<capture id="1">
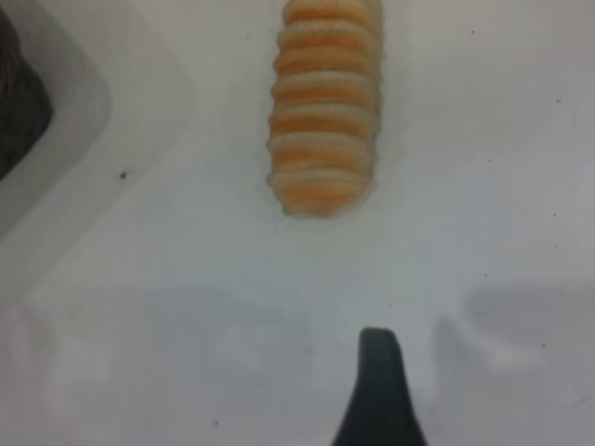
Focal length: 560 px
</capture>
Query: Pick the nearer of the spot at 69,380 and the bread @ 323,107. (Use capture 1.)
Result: the bread @ 323,107
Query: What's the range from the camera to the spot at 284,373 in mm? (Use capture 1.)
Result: 332 mm
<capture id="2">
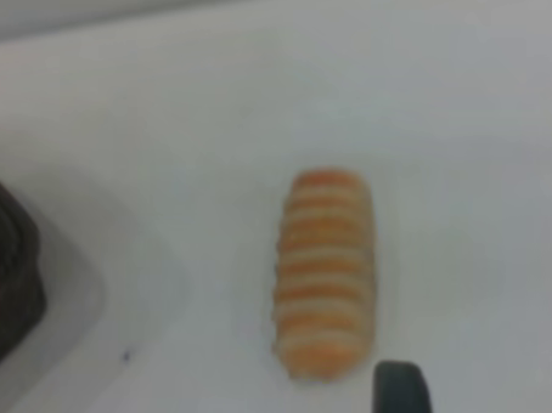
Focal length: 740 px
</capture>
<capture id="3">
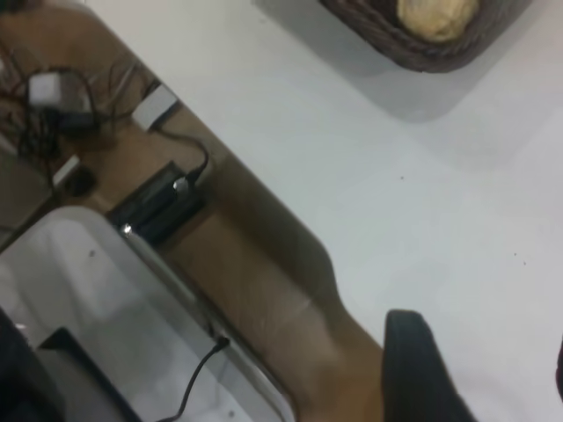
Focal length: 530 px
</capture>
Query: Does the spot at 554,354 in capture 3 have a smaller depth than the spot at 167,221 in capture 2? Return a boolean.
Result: true
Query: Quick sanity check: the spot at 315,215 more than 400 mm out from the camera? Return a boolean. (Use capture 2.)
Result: true
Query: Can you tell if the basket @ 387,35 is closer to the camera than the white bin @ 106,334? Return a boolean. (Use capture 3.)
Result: true
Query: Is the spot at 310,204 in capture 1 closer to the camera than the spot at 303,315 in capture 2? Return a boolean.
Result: true
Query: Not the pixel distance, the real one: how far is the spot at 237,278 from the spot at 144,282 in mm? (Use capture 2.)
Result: 69 mm
